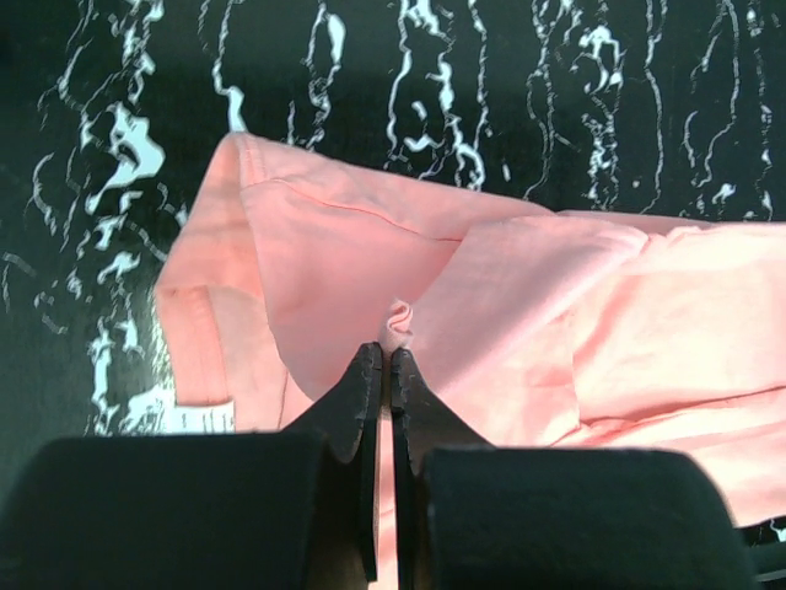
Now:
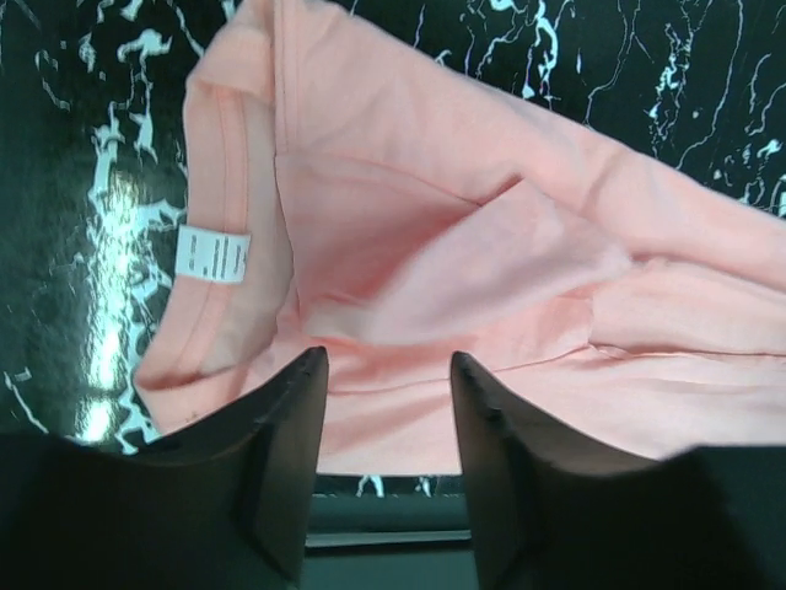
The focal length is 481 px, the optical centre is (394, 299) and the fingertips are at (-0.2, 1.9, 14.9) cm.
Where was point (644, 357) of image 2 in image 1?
[644, 423]
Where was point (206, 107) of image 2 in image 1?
[175, 304]
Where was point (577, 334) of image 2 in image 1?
[565, 419]
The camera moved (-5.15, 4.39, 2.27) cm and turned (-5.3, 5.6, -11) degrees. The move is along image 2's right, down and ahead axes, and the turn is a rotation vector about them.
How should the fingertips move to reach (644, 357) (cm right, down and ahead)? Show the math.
Match in image 1: (644, 423)
Lens distortion: small
With the camera's turn undone = (644, 423) rotated by (5.3, -5.6, 11) degrees = (561, 411)
Parallax in x = 561 - 644 = -83 px
Pixels from centre = 561 - 394 = 167 px
Depth = (focal length * move right - pixels from centre * move ahead) / parallax = (481 * (-5.15) - 167 * 2.27) / (-83) = (-2477.15 - 379.09) / (-83) = -2856.24 / (-83) = 34.4 cm
Right of the camera: about 18.0 cm
Down from the camera: about 4.2 cm
From the fingertips = (right, down, depth) - fingertips = (18.0, 4.2, 34.4) - (-0.2, 1.9, 14.9) = (18.2, 2.3, 19.5) cm
Between the fingers? no
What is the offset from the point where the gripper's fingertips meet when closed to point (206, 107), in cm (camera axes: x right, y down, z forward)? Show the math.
Match in image 1: (175, 304)
Lens distortion: small
With the camera's turn undone = (175, 304) rotated by (5.3, -5.6, 11) degrees = (121, 210)
Parallax in y = 210 - 107 = 103 px
Pixels from centre = 210 - 299 = -89 px
Depth = (focal length * move down - pixels from centre * move ahead) / parallax = (481 * 4.39 - (-89) * 2.27) / 103 = (2111.59 - (-202.03)) / 103 = 2313.62 / 103 = 22.5 cm
Right of the camera: about -8.9 cm
Down from the camera: about -9.0 cm
From the fingertips = (right, down, depth) - fingertips = (-8.9, -9.0, 22.5) - (-0.2, 1.9, 14.9) = (-8.7, -10.9, 7.6) cm
Between the fingers? no
